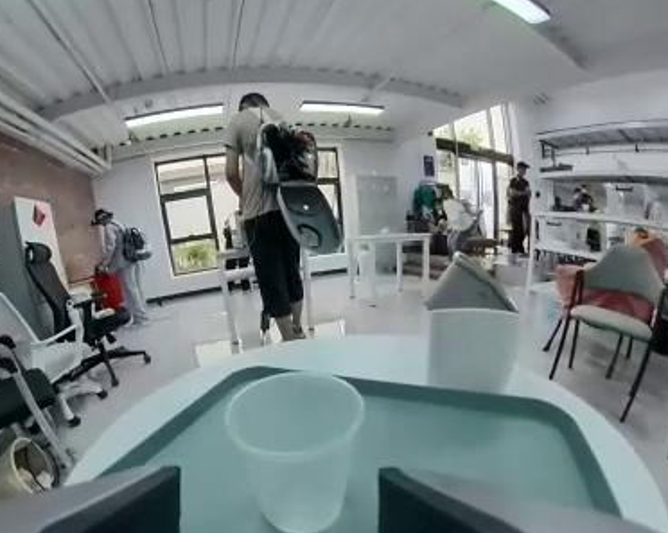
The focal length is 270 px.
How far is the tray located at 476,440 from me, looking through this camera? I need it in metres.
0.184 metres
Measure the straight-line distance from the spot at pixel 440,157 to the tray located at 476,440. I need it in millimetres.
7236 millimetres
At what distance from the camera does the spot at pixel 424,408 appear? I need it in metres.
0.228 metres
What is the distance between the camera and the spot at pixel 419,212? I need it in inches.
239.6 inches
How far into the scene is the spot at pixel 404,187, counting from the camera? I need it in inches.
238.1 inches
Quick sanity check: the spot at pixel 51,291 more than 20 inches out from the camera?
yes
